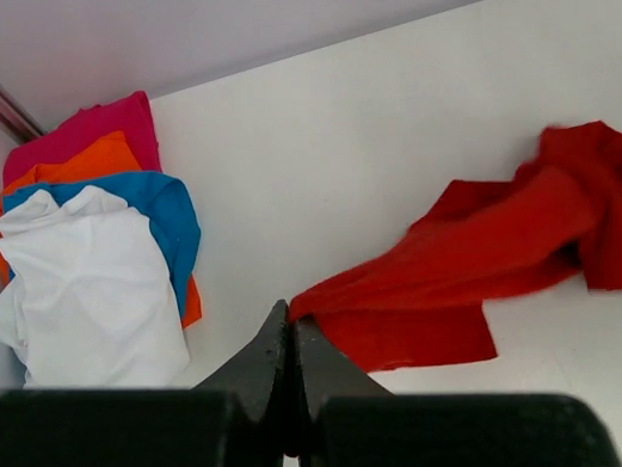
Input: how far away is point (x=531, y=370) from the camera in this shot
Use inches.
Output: 18.3 in
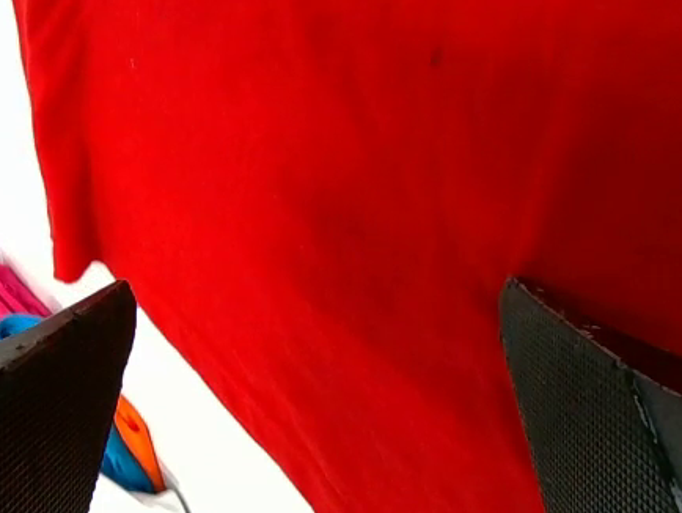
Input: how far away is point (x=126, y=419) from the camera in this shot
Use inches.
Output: 16.8 in
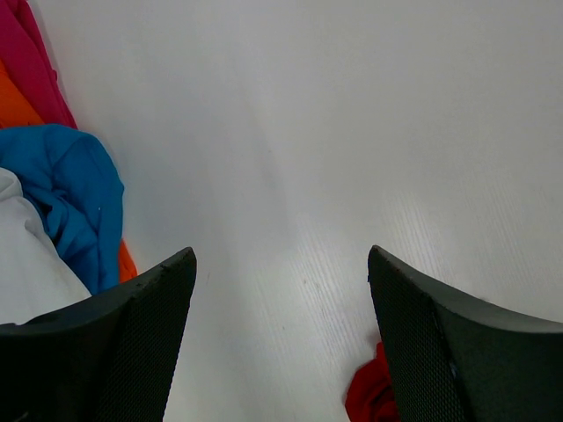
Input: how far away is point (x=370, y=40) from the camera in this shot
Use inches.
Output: 14.6 in
